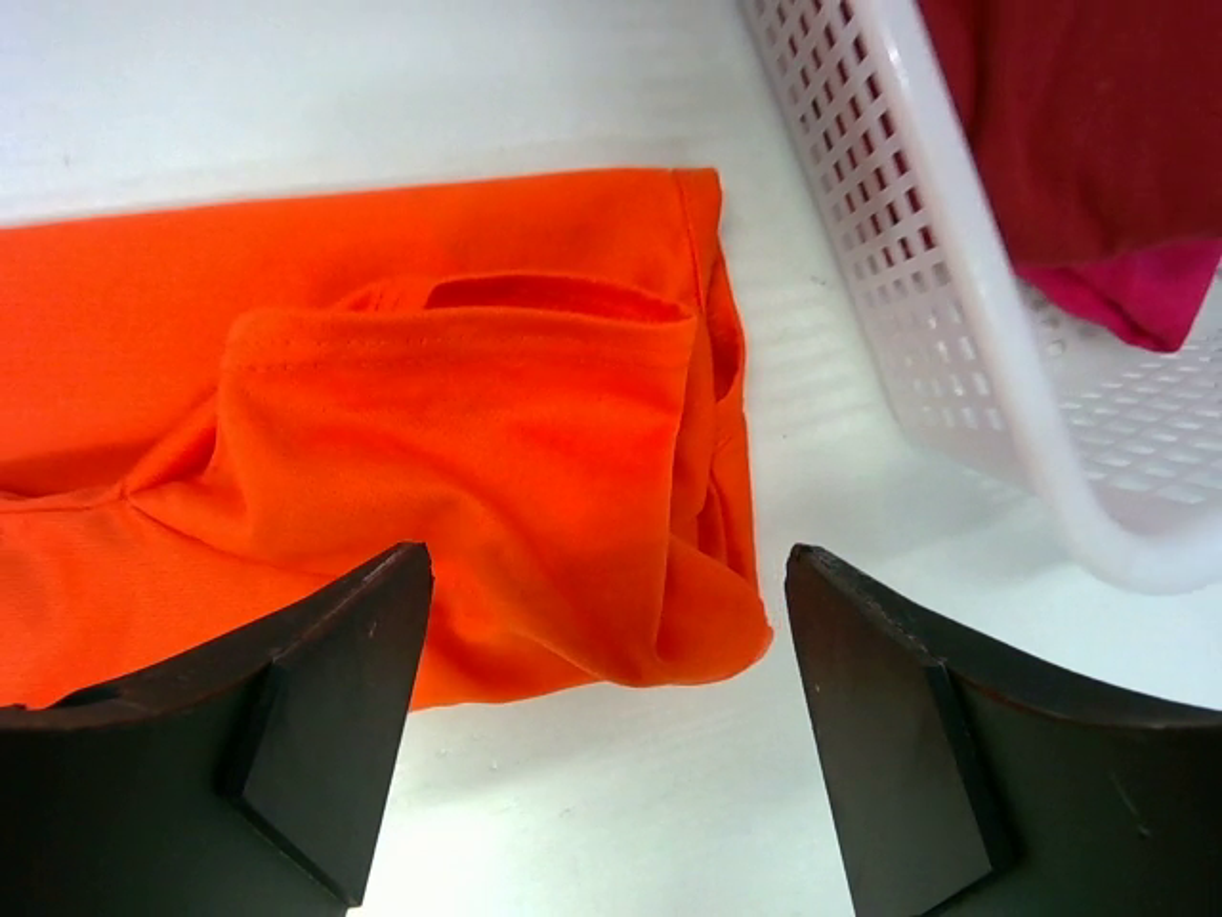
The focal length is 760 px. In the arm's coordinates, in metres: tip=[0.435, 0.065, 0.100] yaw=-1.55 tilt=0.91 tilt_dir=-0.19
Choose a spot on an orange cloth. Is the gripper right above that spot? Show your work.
Orange cloth: pixel (264, 392)
Spot straight below the gripper: (574, 548)
Offset right in the picture ≈ -0.070 m
Offset up in the picture ≈ 0.036 m
Picture right, in the arm's axes = (cos(yaw), sin(yaw)) = (cos(-1.55), sin(-1.55)) = (0.021, -1.000)
Picture up, in the arm's axes = (-sin(yaw), cos(yaw)) = (1.000, 0.021)
Move = offset right · picture right + offset up · picture up = -0.070 · (0.021, -1.000) + 0.036 · (1.000, 0.021) = (0.035, 0.071) m
New position = tip + move = (0.435, 0.065) + (0.035, 0.071) = (0.470, 0.136) m
Distance to move = √(0.035² + 0.071²) = 0.079 m
Lined up (within 0.02 m)? 0.079 ≥ 0.02, so no
